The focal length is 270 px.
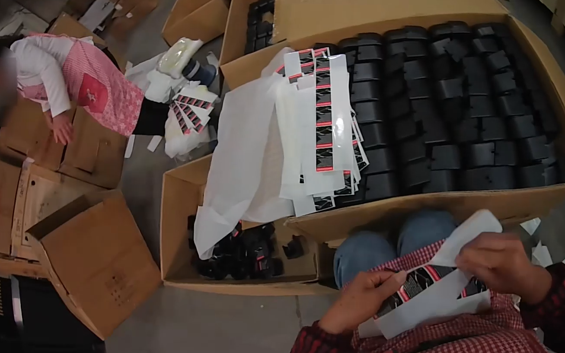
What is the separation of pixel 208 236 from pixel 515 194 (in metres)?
0.64

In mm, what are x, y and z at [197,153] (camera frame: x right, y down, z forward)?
(-379, -103, 1139)

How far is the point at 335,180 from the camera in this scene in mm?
515

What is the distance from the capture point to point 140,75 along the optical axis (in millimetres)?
1698

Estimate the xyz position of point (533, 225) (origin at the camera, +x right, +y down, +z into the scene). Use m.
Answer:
(0.856, 0.160, 0.591)

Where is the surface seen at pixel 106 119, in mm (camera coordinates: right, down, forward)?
(-830, -272, 1030)

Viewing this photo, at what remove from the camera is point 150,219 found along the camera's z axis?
1.54 metres

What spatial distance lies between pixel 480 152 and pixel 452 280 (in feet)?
0.93

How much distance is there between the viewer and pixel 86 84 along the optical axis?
34.99 inches

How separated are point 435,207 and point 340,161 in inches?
8.25

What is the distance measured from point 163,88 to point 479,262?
1.93 meters

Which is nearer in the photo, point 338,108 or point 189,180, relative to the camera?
point 338,108

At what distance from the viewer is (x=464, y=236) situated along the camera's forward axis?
0.30 m

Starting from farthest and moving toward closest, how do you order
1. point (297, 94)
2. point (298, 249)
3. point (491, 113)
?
point (298, 249)
point (297, 94)
point (491, 113)

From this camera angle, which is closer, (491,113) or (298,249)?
(491,113)

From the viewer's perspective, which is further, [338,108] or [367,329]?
[338,108]

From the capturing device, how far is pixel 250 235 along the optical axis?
3.558 ft

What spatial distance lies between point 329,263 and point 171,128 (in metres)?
0.87

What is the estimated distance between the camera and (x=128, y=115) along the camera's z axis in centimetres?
109.3

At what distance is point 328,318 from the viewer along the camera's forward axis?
31.2 centimetres

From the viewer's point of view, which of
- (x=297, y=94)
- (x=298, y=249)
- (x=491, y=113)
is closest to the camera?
(x=491, y=113)

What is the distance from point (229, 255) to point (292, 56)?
749 millimetres

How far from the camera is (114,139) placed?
161.0 centimetres
